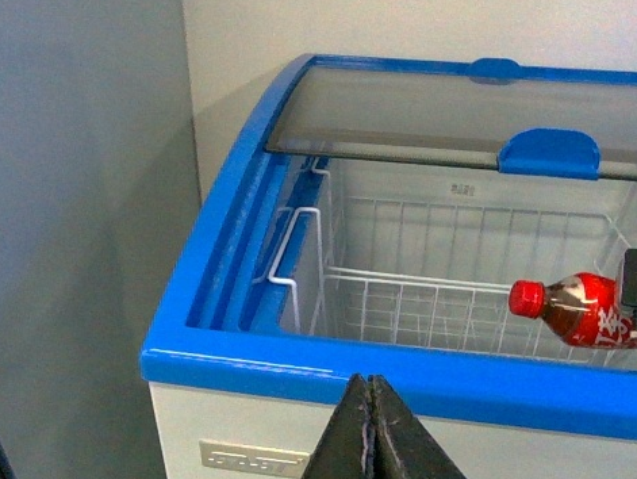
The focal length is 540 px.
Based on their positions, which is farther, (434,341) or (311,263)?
(434,341)

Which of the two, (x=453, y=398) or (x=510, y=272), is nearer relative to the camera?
(x=453, y=398)

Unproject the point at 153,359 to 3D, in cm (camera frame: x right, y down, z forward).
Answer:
(-9.3, 6.7, 29.9)

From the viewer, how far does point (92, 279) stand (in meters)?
0.576

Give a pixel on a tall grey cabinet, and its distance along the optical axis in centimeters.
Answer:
[20,218], 45.5 centimeters

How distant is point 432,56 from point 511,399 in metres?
0.613

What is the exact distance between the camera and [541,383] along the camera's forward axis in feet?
0.921

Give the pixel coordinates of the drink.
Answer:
(576, 310)

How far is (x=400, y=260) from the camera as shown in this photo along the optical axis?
86.8 centimetres

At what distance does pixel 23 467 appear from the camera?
1.543 feet

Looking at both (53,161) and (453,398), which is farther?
(53,161)

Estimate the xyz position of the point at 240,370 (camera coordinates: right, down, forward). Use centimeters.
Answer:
(-4.3, 7.2, 29.3)

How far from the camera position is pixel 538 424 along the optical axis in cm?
27.9

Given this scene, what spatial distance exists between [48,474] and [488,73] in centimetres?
69.4

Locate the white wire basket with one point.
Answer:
(425, 305)

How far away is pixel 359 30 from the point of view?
77.9cm

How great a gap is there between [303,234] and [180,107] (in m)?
0.419

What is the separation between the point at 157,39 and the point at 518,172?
49.9 centimetres

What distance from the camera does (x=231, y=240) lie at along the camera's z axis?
397mm

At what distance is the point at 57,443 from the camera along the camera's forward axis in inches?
20.38
